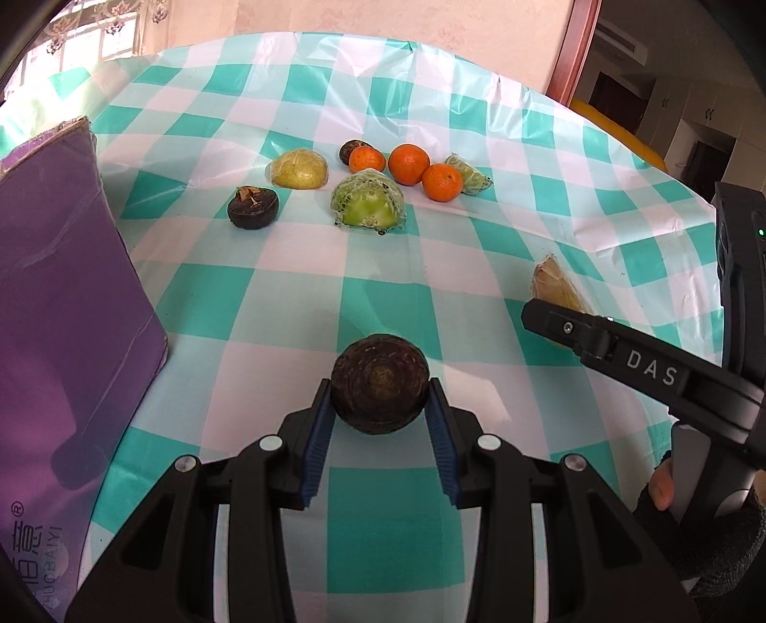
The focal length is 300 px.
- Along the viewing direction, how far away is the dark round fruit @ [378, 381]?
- Roughly 4 inches from the viewpoint.
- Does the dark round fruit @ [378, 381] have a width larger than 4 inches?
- no
